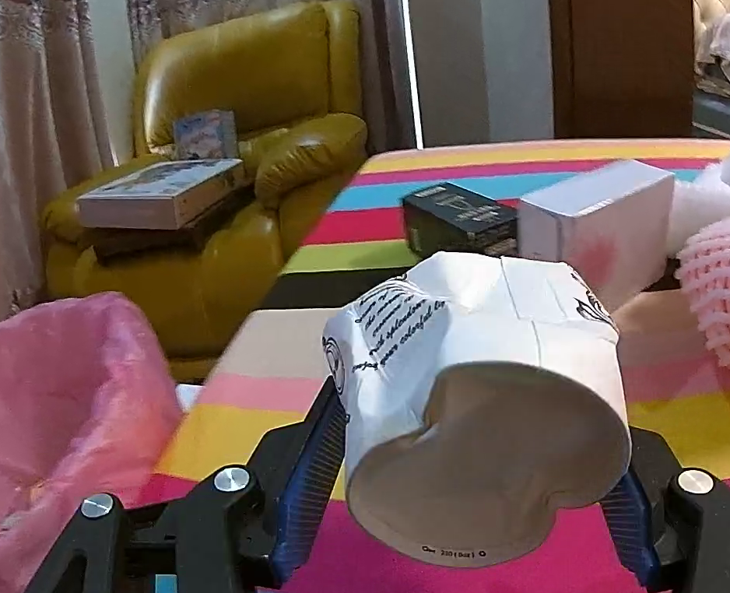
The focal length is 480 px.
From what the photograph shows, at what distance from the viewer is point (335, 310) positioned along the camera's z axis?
0.282 meters

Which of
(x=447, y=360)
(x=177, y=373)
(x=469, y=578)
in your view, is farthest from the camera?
(x=177, y=373)

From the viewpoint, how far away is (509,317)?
83mm

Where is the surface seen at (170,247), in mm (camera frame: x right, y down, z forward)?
(-434, -101, 997)

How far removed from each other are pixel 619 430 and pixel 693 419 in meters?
0.125

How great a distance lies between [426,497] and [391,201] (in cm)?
36.1

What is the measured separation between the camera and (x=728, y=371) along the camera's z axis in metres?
0.167

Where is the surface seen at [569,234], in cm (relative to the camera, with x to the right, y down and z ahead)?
(8.6, -2.6, 18.8)

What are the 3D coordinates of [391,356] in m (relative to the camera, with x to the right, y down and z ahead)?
(0.005, 0.011, 0.087)

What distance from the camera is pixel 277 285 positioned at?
1.075 ft

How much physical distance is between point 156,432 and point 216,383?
51mm

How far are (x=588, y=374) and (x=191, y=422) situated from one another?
20.0cm

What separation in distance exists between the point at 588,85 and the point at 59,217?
1249mm

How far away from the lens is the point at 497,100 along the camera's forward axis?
131.7 centimetres

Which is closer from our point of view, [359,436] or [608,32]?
[359,436]

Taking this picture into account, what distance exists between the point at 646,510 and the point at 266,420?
0.175 meters

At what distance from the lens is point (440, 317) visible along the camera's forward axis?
83mm

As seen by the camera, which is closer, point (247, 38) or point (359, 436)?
point (359, 436)

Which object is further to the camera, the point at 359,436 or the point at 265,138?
the point at 265,138

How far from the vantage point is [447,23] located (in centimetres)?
135.4

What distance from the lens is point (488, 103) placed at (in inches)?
57.45

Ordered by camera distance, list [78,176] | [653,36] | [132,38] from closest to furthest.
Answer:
[653,36]
[78,176]
[132,38]

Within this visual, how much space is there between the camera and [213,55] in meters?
1.388
